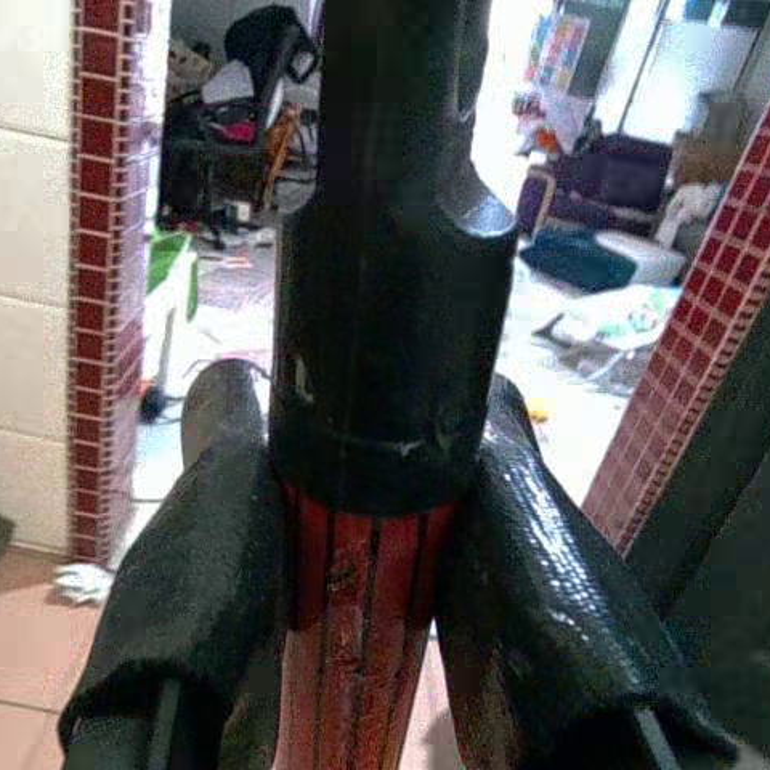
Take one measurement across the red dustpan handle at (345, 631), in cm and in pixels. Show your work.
Actual span ≈ 1.7 cm
Endpoints: (294, 629), (427, 636)
Span in pixels = √((427 − 294)² + (636 − 629)²) = 133 px
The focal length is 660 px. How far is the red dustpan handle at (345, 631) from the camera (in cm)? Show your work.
Distance from the camera = focal length × actual span / span in pixels = 660 × 1.7 / 133 = 8.4 cm
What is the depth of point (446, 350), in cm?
6.0
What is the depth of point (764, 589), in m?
0.98
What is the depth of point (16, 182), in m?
0.86
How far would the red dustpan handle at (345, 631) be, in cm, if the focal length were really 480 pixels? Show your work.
Distance from the camera = focal length × actual span / span in pixels = 480 × 1.7 / 133 = 6.1 cm
